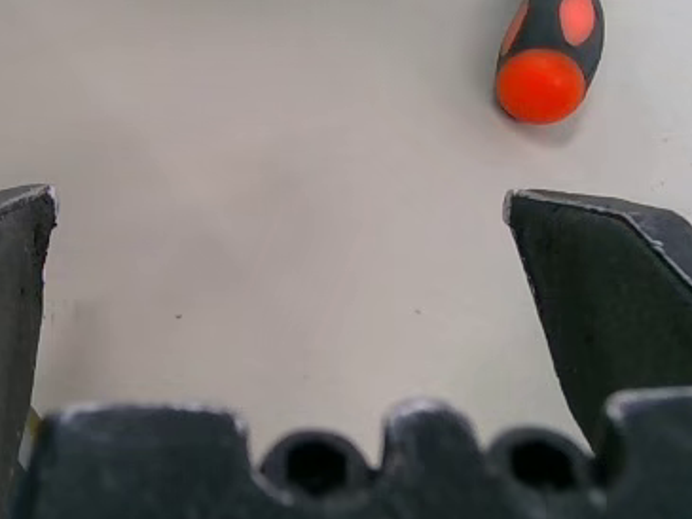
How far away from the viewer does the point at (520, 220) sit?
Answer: It's about 0.108 m away.
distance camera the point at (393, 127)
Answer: 0.183 m.
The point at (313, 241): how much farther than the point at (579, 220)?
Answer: The gap is 0.060 m.
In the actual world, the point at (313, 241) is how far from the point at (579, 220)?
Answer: That's roughly 0.069 m.
